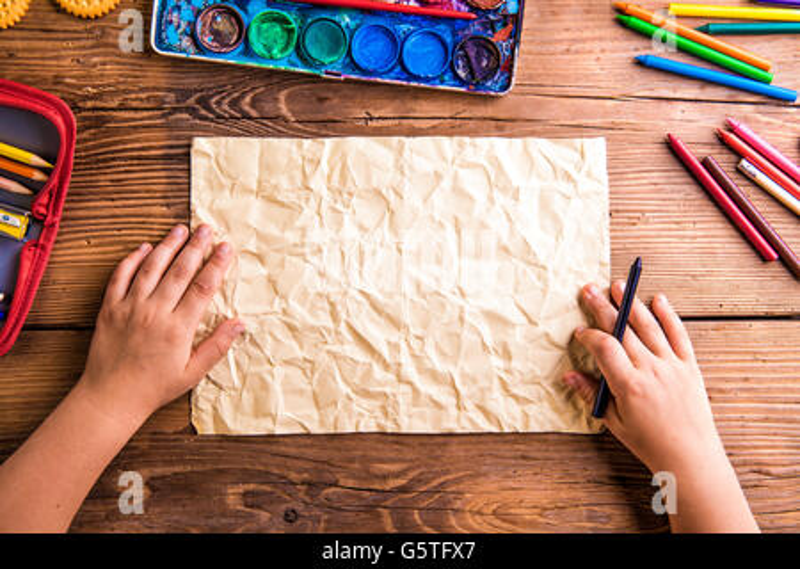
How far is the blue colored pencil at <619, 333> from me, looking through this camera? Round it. 50 centimetres or so.
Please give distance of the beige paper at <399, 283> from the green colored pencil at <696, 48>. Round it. My estimate is 28 centimetres.
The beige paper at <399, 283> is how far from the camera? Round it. The beige paper at <399, 283> sits about 51 centimetres away.
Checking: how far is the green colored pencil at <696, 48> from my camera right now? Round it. The depth is 52 centimetres.
